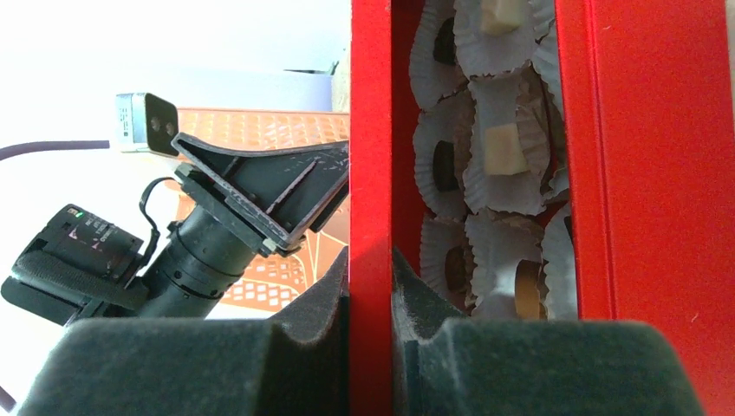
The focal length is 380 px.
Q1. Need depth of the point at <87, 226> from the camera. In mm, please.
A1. 246 millimeters

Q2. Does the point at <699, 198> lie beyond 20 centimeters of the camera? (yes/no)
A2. no

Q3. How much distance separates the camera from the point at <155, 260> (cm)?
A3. 27.2 centimeters

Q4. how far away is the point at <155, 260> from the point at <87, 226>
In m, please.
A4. 0.048 meters

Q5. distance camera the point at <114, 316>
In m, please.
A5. 0.262 meters

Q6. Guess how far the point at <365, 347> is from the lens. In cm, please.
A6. 9.3 centimeters

